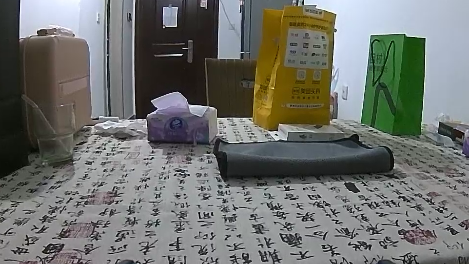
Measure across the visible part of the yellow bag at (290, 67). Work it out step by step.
True size ~ 18.7 cm
Edge pixels: (257, 66), (331, 70)
Apparent size = sqrt((331 - 257)**2 + (70 - 66)**2) = 74 px
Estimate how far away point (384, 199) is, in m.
0.480
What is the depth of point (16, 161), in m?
0.533
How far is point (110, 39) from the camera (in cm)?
384.0
